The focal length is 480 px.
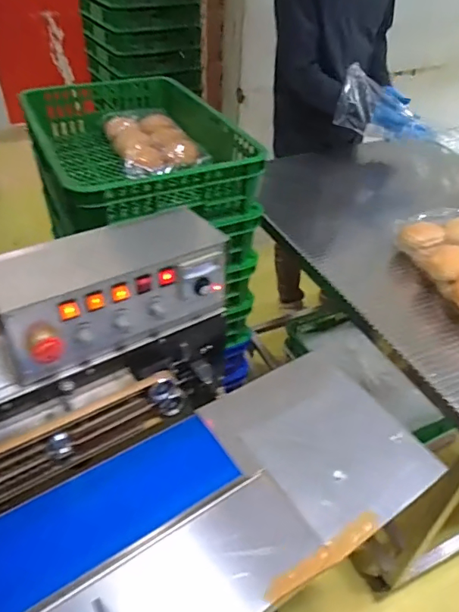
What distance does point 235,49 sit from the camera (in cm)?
193.7

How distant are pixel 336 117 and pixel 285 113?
0.21 metres

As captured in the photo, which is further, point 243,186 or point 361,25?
point 361,25

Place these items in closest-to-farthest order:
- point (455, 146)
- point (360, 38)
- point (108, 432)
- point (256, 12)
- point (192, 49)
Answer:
1. point (108, 432)
2. point (360, 38)
3. point (455, 146)
4. point (256, 12)
5. point (192, 49)

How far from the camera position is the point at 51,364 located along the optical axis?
68.2cm

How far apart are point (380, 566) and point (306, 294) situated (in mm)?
1179

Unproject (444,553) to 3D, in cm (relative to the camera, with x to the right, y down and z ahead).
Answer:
(58.8, 67.7, 130.4)

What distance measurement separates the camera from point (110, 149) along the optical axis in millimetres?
1296

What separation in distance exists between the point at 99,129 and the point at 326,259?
3.101 feet

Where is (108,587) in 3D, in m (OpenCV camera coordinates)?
(-0.152, 0.354, 0.600)

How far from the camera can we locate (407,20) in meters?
2.15

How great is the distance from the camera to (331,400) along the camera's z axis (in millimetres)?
854

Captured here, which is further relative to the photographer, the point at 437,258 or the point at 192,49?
the point at 192,49

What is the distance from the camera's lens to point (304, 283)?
218.7 cm

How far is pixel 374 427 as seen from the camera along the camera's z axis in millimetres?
814

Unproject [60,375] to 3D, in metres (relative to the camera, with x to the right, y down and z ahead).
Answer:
(-0.248, 0.101, 0.697)

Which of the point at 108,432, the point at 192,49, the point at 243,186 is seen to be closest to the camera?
the point at 108,432

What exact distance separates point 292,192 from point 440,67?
3.848ft

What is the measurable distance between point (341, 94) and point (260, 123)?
0.79 meters

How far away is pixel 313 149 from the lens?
1.62 metres

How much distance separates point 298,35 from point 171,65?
937 millimetres

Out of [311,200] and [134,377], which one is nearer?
[134,377]

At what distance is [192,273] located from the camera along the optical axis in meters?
0.74
